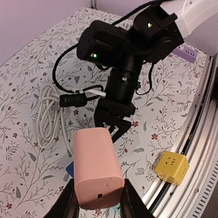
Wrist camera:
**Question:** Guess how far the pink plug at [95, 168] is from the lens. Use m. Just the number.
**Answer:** 0.080

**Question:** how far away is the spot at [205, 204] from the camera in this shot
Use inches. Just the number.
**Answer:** 11.9

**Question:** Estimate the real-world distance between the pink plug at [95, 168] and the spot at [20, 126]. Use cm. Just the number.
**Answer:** 41.6

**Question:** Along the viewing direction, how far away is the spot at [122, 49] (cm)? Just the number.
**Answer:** 23.7

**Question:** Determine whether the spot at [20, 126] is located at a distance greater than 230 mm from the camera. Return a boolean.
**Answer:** true

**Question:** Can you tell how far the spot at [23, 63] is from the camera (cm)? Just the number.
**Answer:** 53.5

